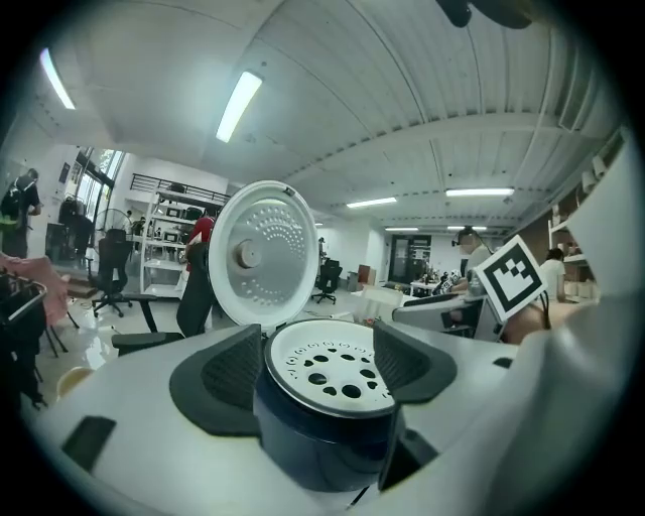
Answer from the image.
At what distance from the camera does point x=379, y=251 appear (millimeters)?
5583 mm or so.
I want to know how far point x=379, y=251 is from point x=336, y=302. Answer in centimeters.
Estimated: 289.3 cm.
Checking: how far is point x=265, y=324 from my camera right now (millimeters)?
Approximately 237 mm.
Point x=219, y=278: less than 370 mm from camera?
yep
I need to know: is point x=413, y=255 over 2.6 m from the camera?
yep
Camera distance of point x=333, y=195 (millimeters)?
Estimated at 4154 mm.
